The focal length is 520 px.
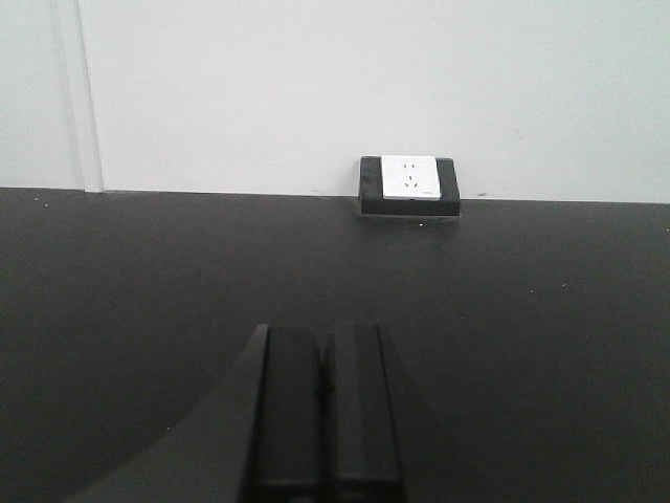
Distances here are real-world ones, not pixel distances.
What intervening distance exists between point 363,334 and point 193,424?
0.132ft

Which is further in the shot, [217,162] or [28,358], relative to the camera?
[217,162]

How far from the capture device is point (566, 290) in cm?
55.0

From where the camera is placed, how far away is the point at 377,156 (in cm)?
81.2

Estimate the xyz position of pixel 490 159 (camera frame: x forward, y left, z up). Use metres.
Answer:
(0.814, -0.262, 0.105)

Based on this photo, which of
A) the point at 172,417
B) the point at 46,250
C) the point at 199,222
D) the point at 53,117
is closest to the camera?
the point at 172,417

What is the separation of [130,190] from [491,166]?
57.4 cm

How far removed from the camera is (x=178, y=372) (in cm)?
40.1

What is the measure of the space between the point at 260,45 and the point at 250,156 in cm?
16.5

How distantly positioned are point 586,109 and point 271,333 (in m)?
0.809

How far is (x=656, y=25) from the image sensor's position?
73.8 centimetres

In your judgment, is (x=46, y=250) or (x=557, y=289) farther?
(x=46, y=250)

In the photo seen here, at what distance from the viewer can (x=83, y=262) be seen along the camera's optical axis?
1.901 feet

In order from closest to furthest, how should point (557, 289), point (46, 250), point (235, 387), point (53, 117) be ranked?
1. point (235, 387)
2. point (557, 289)
3. point (46, 250)
4. point (53, 117)

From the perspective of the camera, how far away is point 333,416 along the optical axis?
3.38 inches

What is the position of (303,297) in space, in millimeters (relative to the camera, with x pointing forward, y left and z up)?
(518, 21, -70)

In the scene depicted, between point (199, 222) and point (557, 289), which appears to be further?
point (199, 222)

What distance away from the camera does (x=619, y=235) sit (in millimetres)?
707

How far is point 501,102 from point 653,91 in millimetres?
222

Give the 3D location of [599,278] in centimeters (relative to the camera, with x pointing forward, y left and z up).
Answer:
(58.0, -30.6, -5.7)

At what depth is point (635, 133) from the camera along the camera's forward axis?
795mm

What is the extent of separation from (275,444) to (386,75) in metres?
0.738

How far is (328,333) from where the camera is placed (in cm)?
46.4
